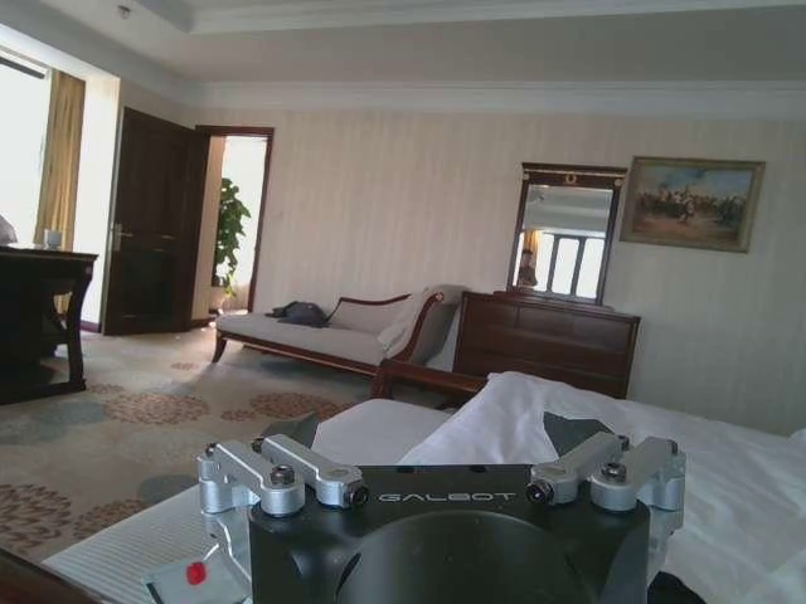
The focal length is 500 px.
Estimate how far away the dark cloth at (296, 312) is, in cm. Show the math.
Real size ≈ 46.7 cm
Opposite edges: (273, 309), (326, 317)
Size in the image = sqrt((326 - 273)^2 + (317 - 309)^2) = 54 px
Distance = focal length * real size / size in the image = 500 * 46.7 / 54 = 432.4 cm
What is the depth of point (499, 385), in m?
1.696
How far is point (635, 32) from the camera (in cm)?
276.6
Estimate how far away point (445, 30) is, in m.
3.043
